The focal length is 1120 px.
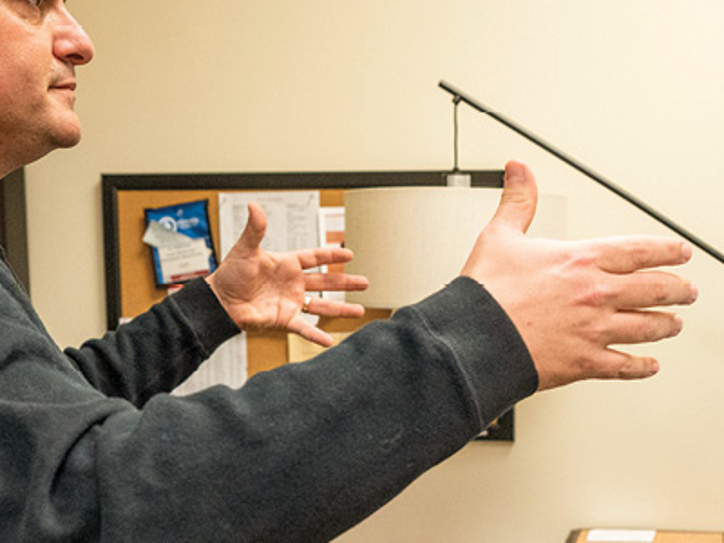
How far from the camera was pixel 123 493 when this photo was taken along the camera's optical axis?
0.64 m

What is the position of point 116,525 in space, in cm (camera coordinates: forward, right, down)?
(64, -14, 14)

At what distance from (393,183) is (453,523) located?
769mm

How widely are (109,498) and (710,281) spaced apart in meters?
1.90

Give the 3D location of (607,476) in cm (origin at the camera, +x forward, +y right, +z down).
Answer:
(239, 54, 45)

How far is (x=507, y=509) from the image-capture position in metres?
2.45

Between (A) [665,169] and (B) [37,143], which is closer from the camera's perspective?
(B) [37,143]

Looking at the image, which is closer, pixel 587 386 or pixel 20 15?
pixel 20 15

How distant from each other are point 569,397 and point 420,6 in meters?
0.91

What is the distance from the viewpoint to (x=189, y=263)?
2.61m

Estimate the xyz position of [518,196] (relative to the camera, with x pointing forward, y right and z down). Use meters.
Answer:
(0.81, 0.11, -0.05)

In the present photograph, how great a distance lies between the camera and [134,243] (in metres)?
2.65

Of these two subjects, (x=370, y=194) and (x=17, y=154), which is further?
(x=370, y=194)

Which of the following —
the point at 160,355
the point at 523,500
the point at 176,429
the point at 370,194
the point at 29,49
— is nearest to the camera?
the point at 176,429

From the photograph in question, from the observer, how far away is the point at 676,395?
2347 millimetres

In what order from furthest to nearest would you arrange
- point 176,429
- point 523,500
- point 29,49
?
1. point 523,500
2. point 29,49
3. point 176,429

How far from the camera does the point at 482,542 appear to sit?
2.46 m

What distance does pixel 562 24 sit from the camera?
240 centimetres

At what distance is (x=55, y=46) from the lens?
1075 mm

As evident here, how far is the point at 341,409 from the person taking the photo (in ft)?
2.21

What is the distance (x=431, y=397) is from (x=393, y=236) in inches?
53.9

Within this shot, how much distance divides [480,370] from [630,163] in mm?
1758

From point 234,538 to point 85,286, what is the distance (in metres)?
2.13
